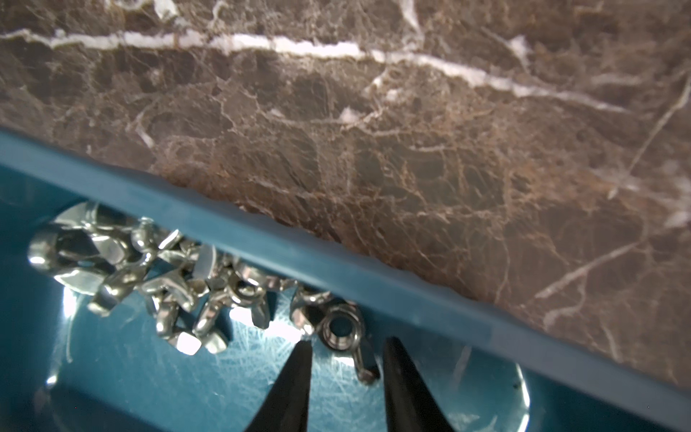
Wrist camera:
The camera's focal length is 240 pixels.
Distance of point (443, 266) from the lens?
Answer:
approximately 0.106 m
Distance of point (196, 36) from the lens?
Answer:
approximately 0.106 m
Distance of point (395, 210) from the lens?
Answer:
approximately 0.105 m
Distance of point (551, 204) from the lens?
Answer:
approximately 0.100 m
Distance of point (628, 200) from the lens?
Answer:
approximately 0.098 m
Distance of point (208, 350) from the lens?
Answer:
approximately 0.111 m
